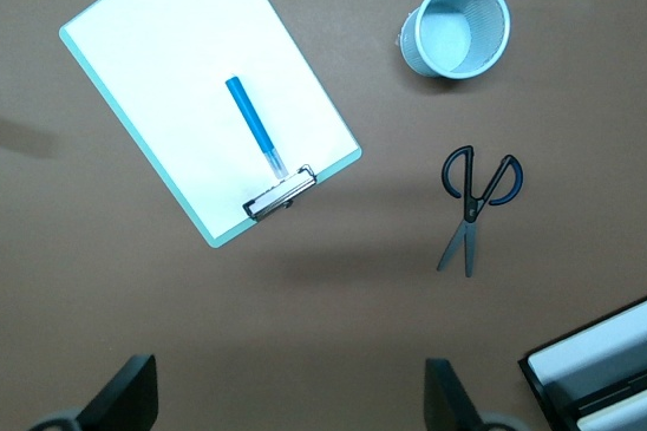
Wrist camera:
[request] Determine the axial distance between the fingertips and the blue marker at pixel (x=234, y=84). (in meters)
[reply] 0.370 meters
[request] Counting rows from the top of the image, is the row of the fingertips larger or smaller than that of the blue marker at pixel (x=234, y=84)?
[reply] larger
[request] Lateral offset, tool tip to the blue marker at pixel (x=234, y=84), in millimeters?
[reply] left by 88 millimeters
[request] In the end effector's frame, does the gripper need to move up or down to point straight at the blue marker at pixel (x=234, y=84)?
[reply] up
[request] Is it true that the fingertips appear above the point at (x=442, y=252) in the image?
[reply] no
